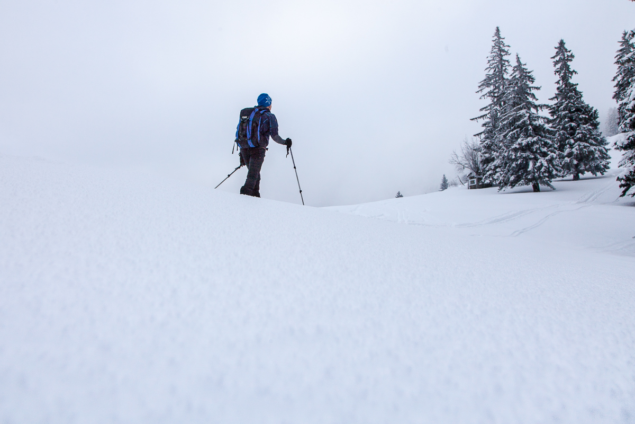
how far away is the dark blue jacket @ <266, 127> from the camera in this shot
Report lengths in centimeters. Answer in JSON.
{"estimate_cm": 464}
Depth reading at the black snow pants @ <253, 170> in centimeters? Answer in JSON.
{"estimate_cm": 480}
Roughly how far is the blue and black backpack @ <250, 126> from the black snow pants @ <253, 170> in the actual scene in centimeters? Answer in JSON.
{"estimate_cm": 66}
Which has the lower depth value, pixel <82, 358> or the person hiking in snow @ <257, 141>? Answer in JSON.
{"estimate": "pixel <82, 358>"}
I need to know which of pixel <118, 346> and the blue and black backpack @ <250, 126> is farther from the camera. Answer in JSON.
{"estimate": "blue and black backpack @ <250, 126>"}
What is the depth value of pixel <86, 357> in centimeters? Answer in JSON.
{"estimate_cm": 147}
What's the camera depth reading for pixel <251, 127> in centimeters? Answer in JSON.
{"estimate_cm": 461}
